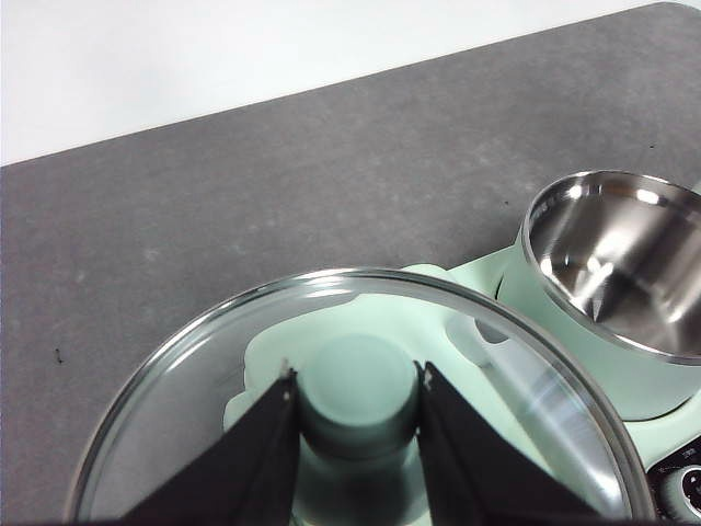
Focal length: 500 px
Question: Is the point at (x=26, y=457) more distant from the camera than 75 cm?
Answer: No.

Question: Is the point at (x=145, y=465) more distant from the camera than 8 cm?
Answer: Yes.

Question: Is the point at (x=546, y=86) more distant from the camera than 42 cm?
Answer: Yes.

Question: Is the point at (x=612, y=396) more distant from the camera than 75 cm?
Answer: No.

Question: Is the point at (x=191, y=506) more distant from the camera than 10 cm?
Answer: No.

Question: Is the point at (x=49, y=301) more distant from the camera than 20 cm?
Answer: Yes.

